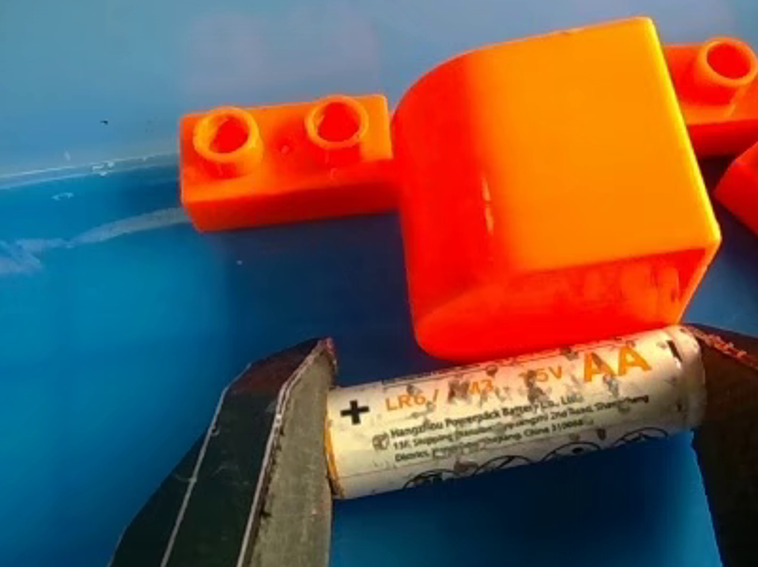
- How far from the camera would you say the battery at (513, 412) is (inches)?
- 3.6 in
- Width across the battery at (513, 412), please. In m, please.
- 0.013 m
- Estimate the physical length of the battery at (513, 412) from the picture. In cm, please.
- 4.7 cm
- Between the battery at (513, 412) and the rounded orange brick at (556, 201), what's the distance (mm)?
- 26 mm
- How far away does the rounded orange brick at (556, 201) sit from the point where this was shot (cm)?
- 8.0 cm
